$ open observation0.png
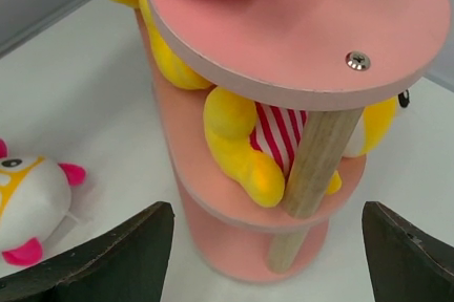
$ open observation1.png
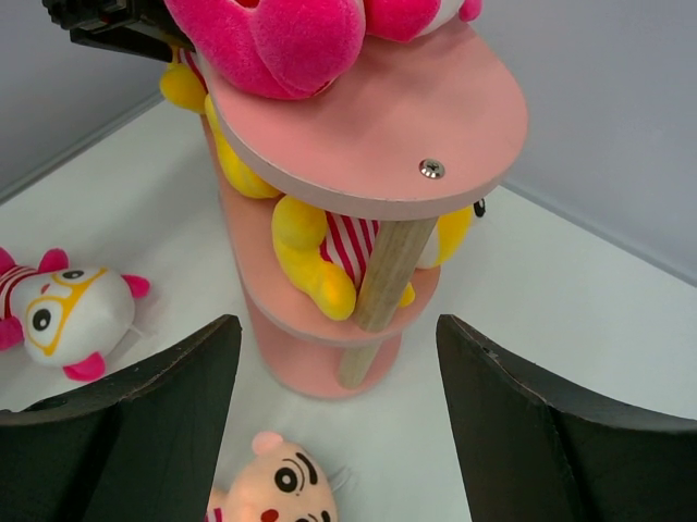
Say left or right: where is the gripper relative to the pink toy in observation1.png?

Right

